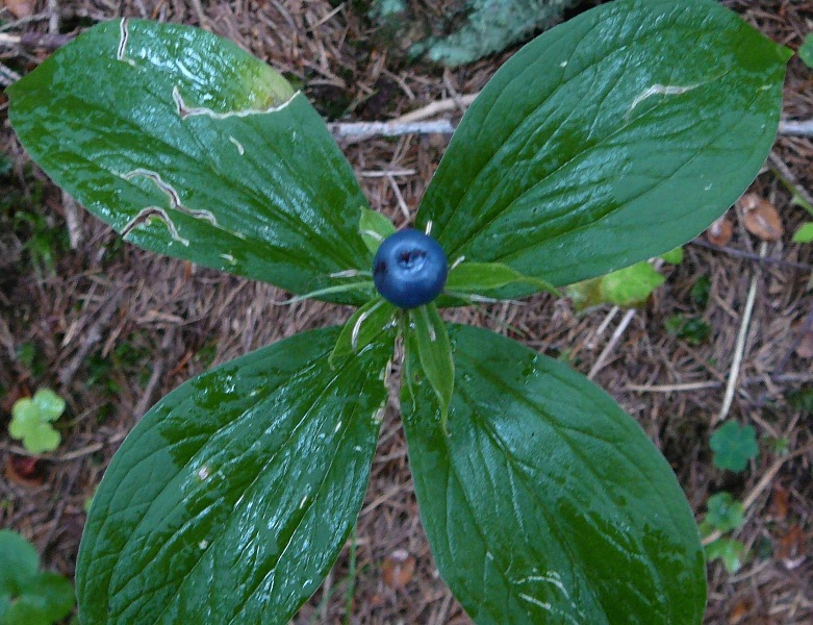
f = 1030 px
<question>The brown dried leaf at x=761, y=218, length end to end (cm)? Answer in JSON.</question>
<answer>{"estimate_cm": 1.5}</answer>
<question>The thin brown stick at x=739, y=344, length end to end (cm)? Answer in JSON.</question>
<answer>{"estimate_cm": 5.1}</answer>
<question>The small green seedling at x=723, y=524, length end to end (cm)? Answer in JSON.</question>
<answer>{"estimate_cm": 2.2}</answer>
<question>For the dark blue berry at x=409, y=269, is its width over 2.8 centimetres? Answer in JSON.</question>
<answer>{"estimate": false}</answer>
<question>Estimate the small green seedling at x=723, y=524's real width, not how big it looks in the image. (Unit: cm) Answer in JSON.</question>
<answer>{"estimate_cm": 1.1}</answer>
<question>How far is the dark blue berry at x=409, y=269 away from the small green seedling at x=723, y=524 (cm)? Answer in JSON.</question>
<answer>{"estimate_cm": 15.0}</answer>
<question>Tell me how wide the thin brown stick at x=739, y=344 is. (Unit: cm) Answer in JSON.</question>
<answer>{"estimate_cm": 0.2}</answer>
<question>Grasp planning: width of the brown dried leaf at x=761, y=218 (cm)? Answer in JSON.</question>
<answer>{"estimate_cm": 1.0}</answer>
